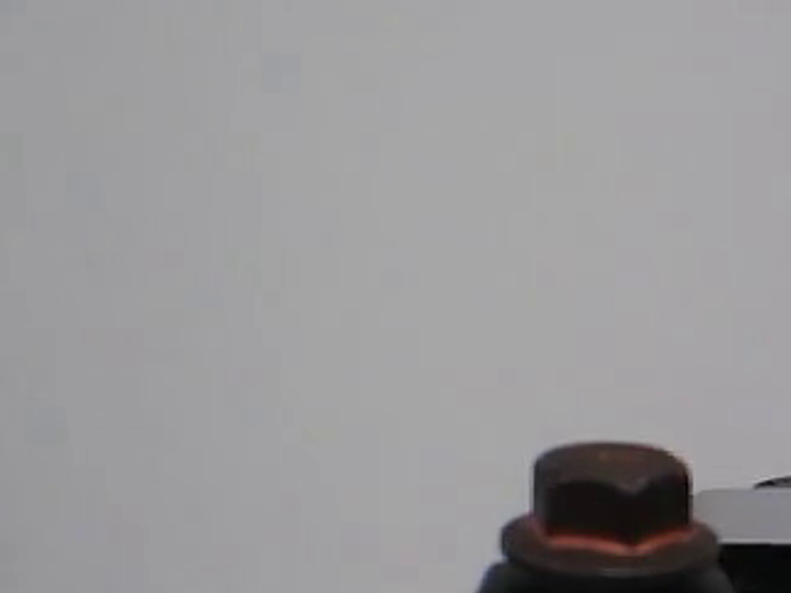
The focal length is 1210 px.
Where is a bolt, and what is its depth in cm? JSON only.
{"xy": [613, 501], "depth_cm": 10.5}
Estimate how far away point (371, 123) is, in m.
0.698
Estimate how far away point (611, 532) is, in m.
0.106
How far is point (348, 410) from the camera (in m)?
0.722
